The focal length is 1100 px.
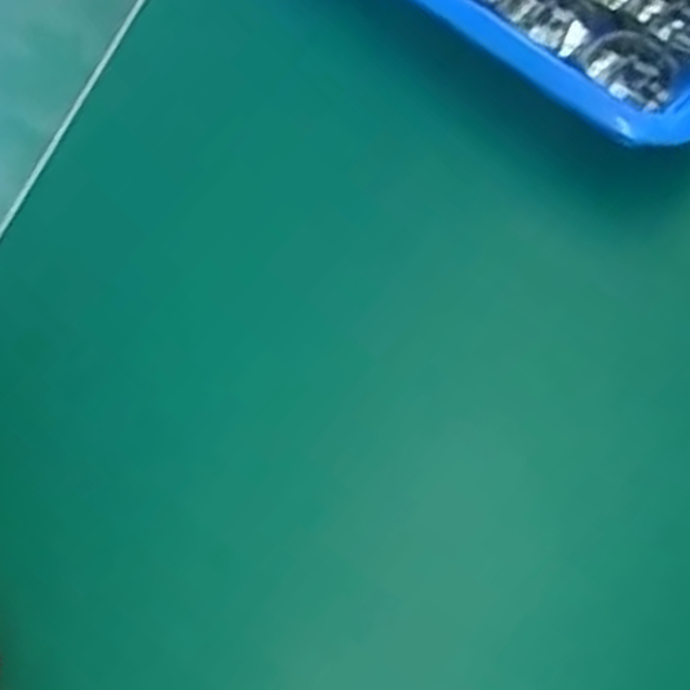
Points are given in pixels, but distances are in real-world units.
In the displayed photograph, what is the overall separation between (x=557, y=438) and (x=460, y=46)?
22.7cm

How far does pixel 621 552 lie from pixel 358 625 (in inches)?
6.45

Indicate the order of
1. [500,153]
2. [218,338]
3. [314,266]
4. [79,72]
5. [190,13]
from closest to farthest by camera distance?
[500,153]
[190,13]
[314,266]
[218,338]
[79,72]

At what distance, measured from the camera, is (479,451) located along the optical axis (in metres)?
0.551

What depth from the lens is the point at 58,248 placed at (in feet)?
2.031

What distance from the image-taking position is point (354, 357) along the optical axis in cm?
56.2

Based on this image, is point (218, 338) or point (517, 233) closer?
point (517, 233)

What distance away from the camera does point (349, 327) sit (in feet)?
1.808

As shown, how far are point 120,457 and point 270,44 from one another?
31.5 centimetres

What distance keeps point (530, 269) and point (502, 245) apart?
0.049ft

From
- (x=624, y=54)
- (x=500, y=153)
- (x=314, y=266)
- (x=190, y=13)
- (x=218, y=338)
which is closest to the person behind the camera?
(x=624, y=54)

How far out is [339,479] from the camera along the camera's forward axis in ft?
2.018

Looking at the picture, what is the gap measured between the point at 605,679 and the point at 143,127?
36.8 cm

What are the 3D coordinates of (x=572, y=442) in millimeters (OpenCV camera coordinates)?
(103, 45, 523)

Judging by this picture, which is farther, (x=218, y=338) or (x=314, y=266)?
(x=218, y=338)

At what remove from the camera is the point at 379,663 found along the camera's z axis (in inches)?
25.03

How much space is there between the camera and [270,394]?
1.993 feet

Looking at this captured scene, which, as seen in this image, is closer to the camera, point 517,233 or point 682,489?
point 517,233

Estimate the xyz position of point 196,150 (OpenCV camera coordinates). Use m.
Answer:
(-0.073, -0.095, 0.532)

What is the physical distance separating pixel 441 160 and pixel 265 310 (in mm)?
177

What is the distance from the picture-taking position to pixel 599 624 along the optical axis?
0.575 m

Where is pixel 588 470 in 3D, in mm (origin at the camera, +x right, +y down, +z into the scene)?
(112, 59, 531)

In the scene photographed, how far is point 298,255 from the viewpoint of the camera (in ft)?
1.769
